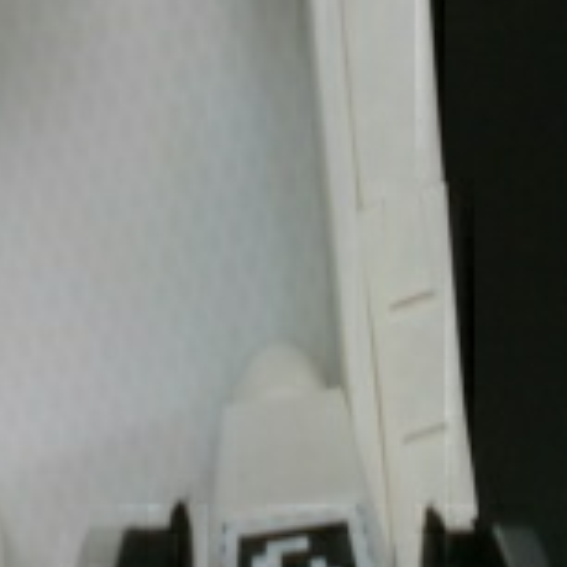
The spot at pixel (101, 453) sits 18 centimeters from the camera.
Comparing the spot at pixel (368, 424) with the spot at pixel (127, 516), the object at greater depth is the spot at pixel (127, 516).
Measured from the camera, the spot at pixel (528, 416) sits behind the spot at pixel (394, 524) by 3 centimeters.
The spot at pixel (164, 190) lies at roughly 17 centimeters from the camera.
Relative to the camera, the spot at pixel (46, 261) sits at a depth of 17 centimeters.
As the crow flies, the spot at pixel (46, 261) to the spot at pixel (127, 516) is 5 centimeters.
